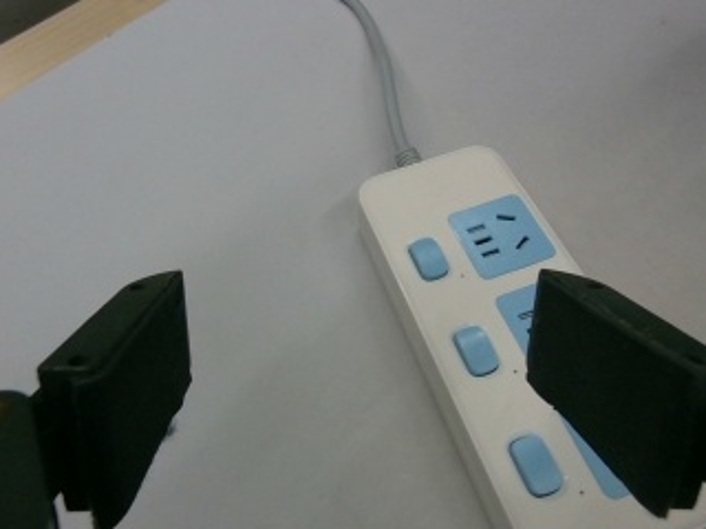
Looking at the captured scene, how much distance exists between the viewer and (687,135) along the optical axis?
0.271 m

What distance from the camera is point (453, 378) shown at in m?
0.180

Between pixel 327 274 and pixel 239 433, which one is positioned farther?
pixel 327 274

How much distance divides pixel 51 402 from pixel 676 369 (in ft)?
0.292

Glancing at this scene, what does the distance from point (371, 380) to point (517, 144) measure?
0.157 metres

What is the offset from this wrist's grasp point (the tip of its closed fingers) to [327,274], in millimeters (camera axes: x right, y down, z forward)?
(-15, -3, 118)

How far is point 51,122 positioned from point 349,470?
0.273 m

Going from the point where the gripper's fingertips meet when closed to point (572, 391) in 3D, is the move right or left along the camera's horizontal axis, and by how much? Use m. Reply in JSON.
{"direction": "right", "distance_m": 0.039}

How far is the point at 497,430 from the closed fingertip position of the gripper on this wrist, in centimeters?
9.0

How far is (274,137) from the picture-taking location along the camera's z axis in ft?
0.911

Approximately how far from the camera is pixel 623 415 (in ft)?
0.264

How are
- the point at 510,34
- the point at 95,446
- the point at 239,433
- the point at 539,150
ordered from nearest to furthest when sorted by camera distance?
1. the point at 95,446
2. the point at 239,433
3. the point at 539,150
4. the point at 510,34

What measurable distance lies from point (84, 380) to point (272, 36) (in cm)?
31.5

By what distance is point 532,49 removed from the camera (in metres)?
0.312

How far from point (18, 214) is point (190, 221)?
0.100 m

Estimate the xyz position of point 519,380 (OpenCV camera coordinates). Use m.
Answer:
(0.060, 0.042, 0.178)

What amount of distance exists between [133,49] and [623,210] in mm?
322

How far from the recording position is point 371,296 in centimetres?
22.6

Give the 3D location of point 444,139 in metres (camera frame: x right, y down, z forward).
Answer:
(0.051, -0.071, 0.275)

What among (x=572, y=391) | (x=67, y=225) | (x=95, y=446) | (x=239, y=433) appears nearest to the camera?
(x=95, y=446)

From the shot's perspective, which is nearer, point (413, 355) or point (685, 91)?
point (413, 355)

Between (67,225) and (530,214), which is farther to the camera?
(67,225)

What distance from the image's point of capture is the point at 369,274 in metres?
0.232

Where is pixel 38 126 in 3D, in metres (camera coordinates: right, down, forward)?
(-0.197, -0.087, 0.286)

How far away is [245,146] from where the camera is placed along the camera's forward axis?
0.275 m

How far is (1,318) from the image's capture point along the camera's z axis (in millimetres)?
222

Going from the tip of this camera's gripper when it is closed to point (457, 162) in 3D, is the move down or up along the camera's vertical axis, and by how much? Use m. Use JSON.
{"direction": "up", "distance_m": 0.056}
